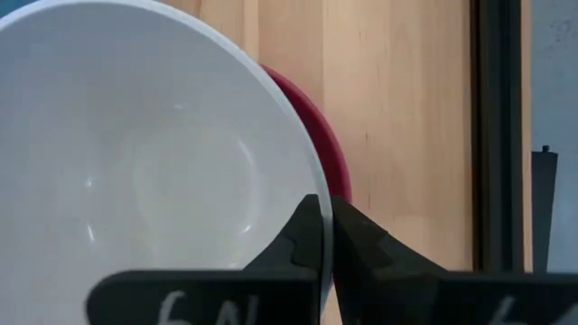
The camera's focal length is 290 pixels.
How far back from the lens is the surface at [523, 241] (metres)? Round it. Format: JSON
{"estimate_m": 0.17}
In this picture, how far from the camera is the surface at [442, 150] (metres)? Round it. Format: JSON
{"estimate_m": 0.19}
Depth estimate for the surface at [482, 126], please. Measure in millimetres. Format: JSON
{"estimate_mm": 187}
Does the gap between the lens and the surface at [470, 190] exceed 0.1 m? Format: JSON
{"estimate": true}
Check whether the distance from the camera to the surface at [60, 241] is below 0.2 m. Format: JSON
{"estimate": true}
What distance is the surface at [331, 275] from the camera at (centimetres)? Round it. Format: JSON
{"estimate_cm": 8}
